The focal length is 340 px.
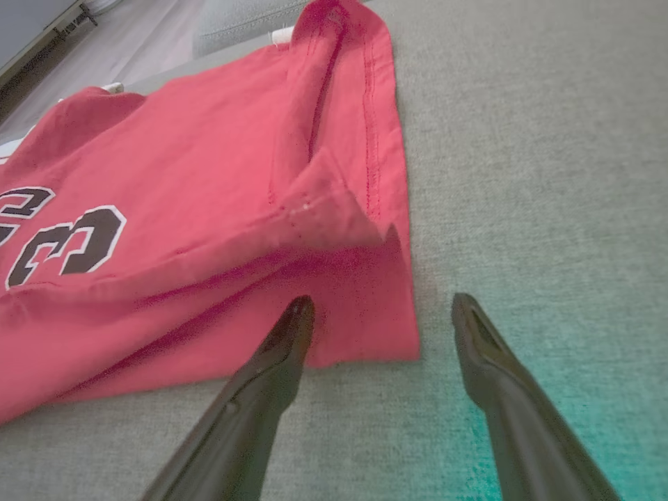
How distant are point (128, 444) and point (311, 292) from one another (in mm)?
87

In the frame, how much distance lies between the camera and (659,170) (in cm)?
11.4

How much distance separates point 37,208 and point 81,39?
304.4cm

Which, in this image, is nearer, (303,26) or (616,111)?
(616,111)

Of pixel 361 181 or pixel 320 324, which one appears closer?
pixel 320 324

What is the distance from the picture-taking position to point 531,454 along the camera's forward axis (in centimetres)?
5.4

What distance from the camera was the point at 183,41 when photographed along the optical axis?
171.6 centimetres

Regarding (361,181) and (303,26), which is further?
(303,26)

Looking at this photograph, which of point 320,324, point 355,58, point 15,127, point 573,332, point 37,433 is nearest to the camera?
point 573,332

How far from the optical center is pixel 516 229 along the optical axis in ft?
0.39

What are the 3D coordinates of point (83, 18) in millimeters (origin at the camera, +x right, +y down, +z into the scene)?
(-1776, -1653, 2699)

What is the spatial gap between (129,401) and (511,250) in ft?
0.51

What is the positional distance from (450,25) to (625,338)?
0.698ft

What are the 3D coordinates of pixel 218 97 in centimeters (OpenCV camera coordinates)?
(-7.1, -9.5, 23.1)

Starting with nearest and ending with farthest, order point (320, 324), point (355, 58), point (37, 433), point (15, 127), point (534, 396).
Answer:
point (534, 396)
point (320, 324)
point (37, 433)
point (355, 58)
point (15, 127)

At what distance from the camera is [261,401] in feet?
0.24

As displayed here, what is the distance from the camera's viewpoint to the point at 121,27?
2.32 metres

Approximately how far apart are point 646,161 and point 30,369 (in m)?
0.26

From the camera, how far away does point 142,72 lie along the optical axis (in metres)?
1.62

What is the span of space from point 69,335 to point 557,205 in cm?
20.0

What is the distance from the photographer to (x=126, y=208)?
19.6 centimetres

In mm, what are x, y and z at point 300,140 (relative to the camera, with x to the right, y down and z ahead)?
(-15, -52, 171)

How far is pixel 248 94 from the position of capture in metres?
0.22
